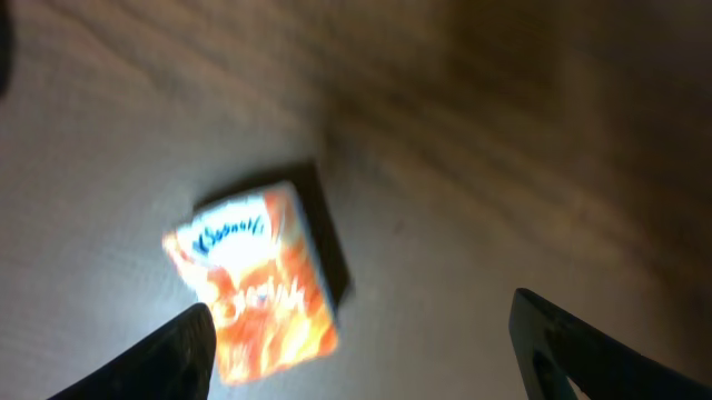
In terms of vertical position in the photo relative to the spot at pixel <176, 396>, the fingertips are further up.
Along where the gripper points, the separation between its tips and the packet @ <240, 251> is 4.9 cm.
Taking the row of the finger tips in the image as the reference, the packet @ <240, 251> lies above it.
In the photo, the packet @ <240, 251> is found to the left of the gripper.
